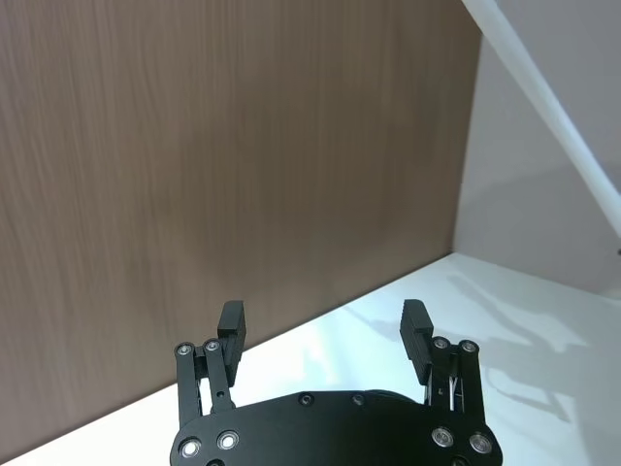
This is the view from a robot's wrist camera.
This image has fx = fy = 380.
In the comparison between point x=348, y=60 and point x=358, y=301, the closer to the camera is point x=348, y=60.
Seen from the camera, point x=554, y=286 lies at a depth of 74.5 cm.
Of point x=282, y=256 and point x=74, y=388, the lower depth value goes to point x=74, y=388.
